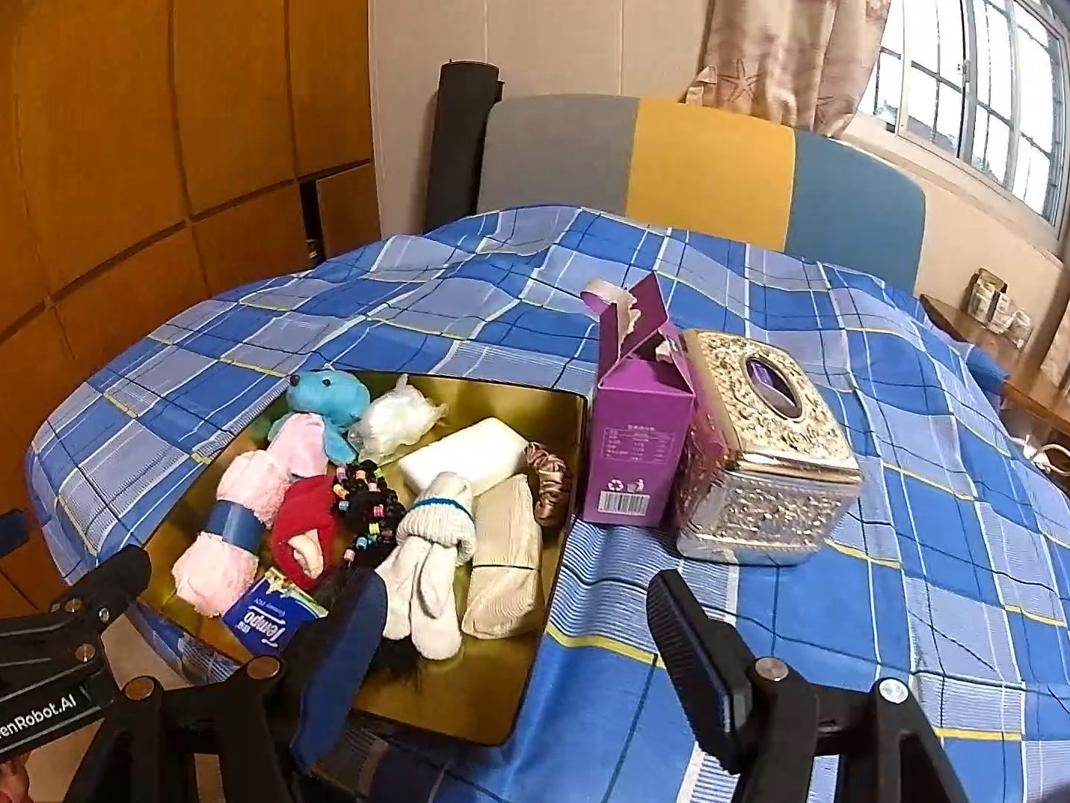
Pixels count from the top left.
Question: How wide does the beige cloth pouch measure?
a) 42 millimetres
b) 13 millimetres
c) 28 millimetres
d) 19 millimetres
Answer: a

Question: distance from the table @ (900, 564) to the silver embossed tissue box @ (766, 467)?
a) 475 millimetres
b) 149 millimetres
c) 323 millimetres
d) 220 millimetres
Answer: d

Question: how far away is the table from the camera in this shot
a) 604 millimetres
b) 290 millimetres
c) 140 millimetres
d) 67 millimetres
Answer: b

